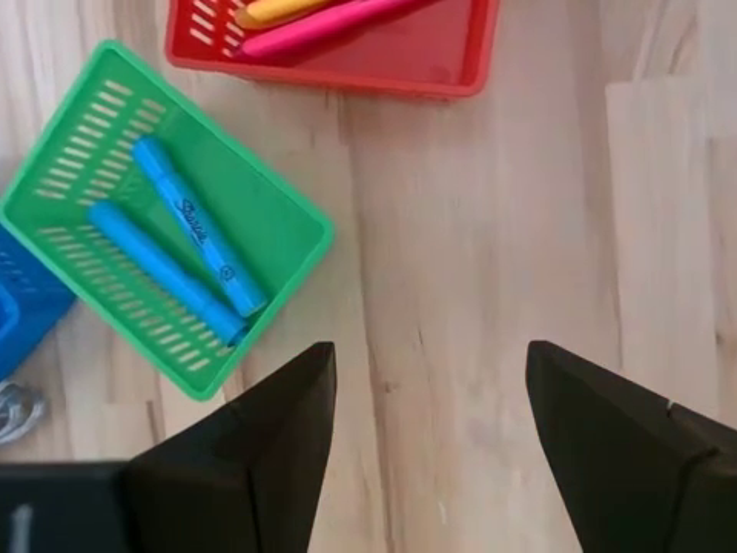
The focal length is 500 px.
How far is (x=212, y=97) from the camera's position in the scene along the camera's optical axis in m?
0.298

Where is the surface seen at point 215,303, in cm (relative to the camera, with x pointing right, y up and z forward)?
(-8.7, -1.5, 28.9)

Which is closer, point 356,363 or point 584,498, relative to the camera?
point 584,498

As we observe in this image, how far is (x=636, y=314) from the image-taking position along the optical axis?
254 mm

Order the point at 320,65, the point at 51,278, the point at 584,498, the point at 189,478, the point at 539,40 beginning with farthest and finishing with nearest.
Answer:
the point at 51,278 → the point at 320,65 → the point at 539,40 → the point at 584,498 → the point at 189,478

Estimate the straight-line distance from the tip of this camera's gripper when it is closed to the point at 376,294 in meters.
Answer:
0.175

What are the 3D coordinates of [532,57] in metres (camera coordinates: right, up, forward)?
(0.086, 0.115, 0.258)

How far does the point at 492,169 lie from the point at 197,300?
18.0 centimetres

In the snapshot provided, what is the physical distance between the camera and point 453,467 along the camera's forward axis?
0.279 meters

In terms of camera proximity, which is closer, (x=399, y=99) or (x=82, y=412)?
(x=399, y=99)

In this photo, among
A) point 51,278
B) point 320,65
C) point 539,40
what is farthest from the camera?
point 51,278

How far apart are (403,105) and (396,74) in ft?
0.054

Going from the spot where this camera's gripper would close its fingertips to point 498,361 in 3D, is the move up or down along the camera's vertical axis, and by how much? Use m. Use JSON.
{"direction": "down", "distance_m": 0.027}

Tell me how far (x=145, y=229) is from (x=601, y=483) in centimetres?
29.7

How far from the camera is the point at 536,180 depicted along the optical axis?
26.1 cm

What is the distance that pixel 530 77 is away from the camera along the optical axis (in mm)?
259

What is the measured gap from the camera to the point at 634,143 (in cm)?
25.0

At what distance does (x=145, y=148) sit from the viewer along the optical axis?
28.8cm

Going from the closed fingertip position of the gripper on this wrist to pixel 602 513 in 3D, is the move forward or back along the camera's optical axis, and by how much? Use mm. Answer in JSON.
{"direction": "back", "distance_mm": 33}

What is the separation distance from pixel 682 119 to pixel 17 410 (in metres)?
0.423

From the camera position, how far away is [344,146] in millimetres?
283

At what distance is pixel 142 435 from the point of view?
1.052 ft

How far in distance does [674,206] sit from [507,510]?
7.38 inches

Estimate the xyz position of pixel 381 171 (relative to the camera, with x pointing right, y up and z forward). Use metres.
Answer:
(0.008, 0.059, 0.279)

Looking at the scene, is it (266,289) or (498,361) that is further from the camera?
(266,289)

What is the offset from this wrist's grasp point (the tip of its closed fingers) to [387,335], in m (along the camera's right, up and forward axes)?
(-0.004, -0.014, 0.174)
